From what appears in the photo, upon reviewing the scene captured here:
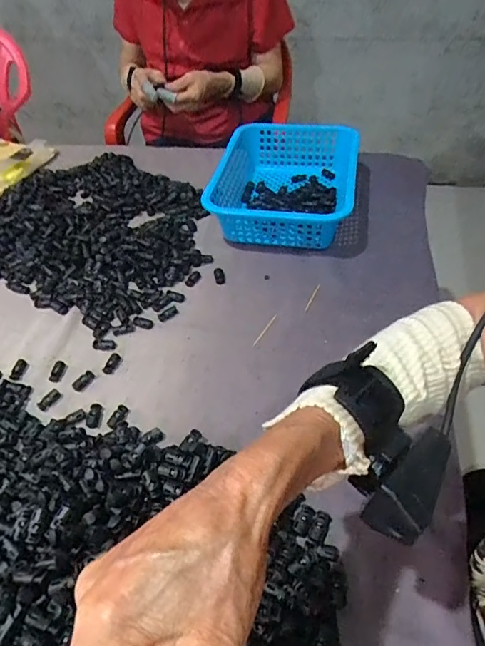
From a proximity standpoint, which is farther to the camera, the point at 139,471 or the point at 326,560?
the point at 139,471

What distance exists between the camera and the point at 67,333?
603mm

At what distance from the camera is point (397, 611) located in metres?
0.369

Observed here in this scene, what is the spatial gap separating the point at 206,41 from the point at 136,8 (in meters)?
0.170

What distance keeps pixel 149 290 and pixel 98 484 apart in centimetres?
30.5

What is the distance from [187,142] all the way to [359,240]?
62.2 cm

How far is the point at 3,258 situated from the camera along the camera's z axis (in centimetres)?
72.2

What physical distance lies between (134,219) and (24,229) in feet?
0.575

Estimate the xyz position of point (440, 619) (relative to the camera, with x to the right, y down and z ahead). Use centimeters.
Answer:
(15.7, 23.5, 36.0)

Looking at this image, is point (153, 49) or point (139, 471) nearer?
point (139, 471)

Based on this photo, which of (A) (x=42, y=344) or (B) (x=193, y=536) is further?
(A) (x=42, y=344)

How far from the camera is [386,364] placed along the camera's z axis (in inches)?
10.92

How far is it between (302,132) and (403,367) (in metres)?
0.669

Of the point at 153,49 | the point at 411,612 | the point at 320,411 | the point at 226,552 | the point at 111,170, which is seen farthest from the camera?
the point at 153,49

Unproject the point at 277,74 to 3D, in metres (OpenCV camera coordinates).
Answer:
(0.082, -0.590, 1.076)

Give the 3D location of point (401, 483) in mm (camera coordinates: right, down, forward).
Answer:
(86, 87, 247)

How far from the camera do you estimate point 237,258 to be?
698mm

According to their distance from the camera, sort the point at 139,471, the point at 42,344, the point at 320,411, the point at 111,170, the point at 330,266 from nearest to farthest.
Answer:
the point at 320,411
the point at 139,471
the point at 42,344
the point at 330,266
the point at 111,170

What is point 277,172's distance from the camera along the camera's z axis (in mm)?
871

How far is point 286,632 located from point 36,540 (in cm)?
21.3

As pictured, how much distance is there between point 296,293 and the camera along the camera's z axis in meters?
0.639

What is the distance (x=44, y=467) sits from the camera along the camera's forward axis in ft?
1.447

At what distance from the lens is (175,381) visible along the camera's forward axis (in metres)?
0.550
